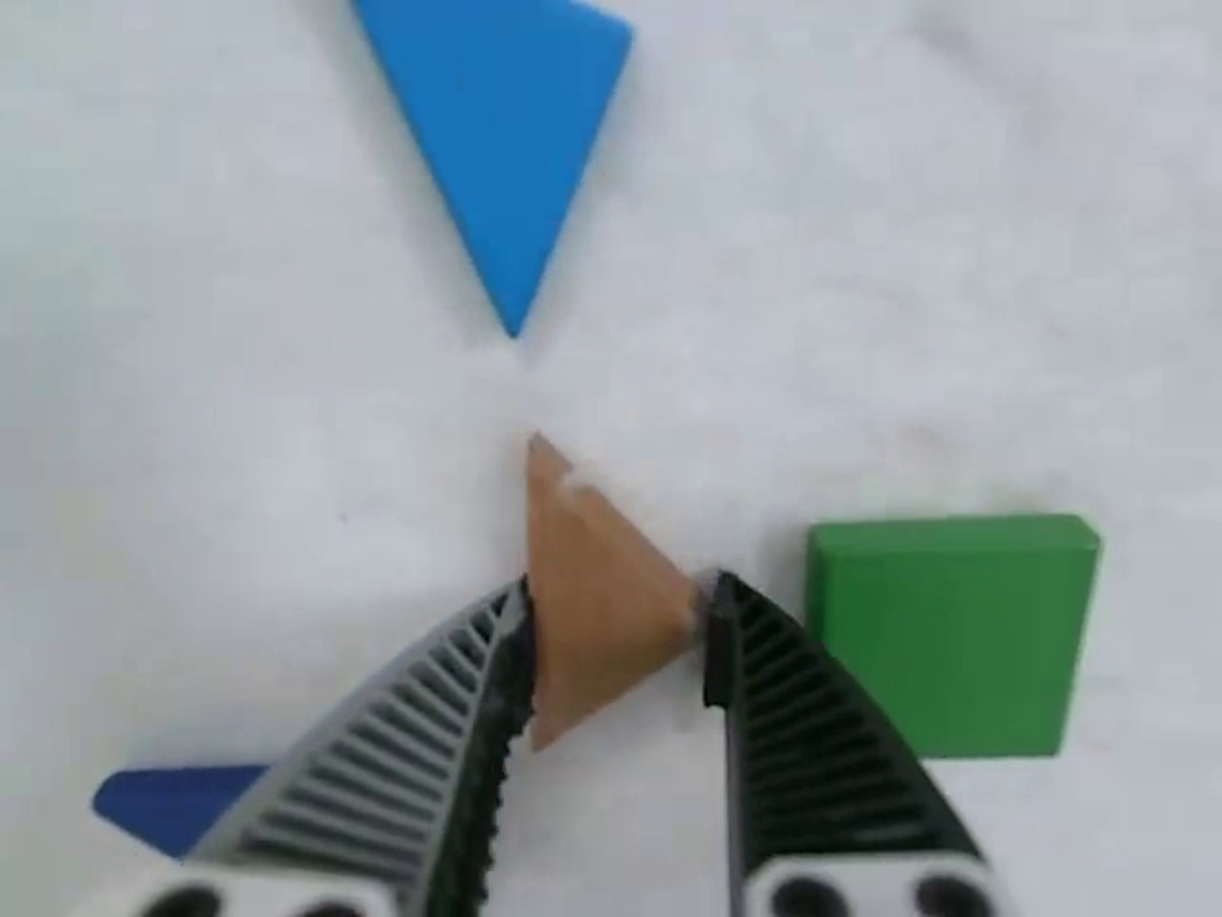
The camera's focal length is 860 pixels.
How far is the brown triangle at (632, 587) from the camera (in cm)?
11.7
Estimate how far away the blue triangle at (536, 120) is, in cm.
9.0
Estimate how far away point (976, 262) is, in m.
0.10
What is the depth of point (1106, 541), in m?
0.12
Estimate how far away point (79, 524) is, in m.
0.12
